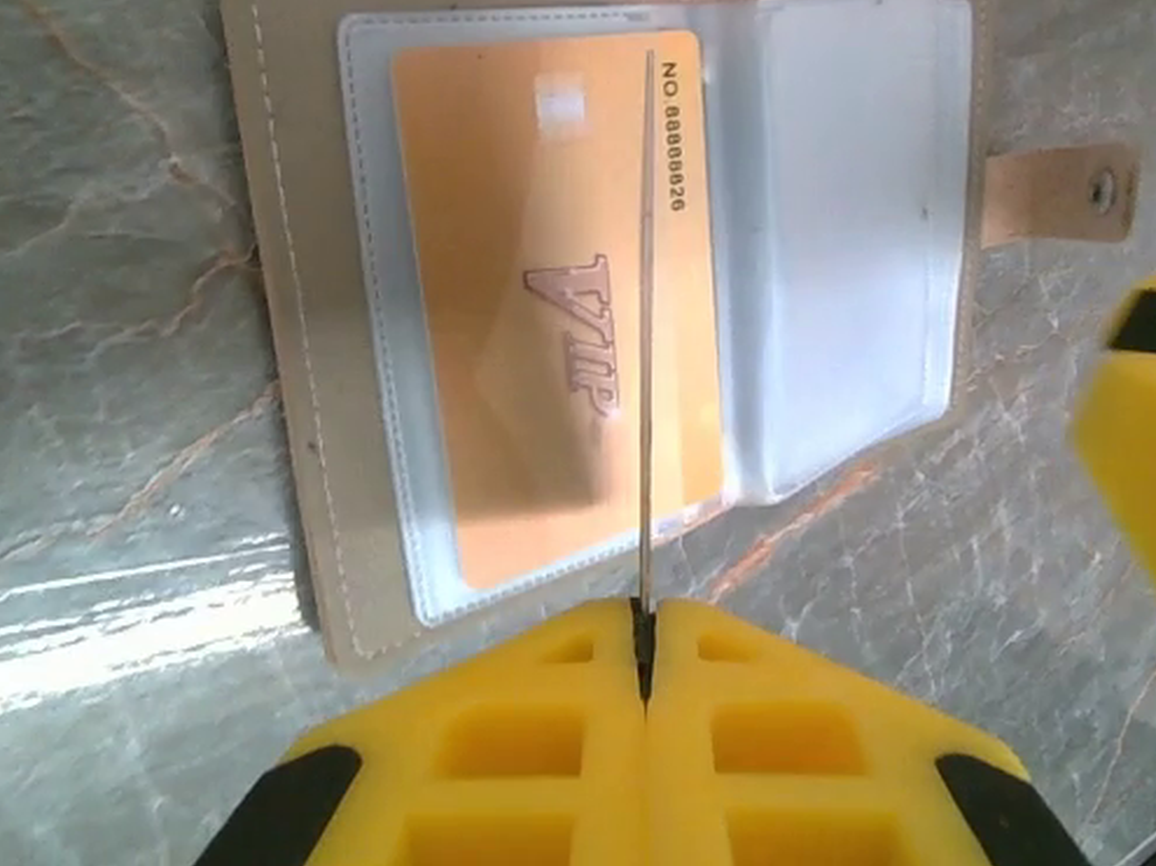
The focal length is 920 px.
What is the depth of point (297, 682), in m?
0.145
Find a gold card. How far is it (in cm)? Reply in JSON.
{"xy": [521, 134], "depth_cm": 14.0}
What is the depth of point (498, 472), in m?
0.148
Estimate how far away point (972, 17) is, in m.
0.206
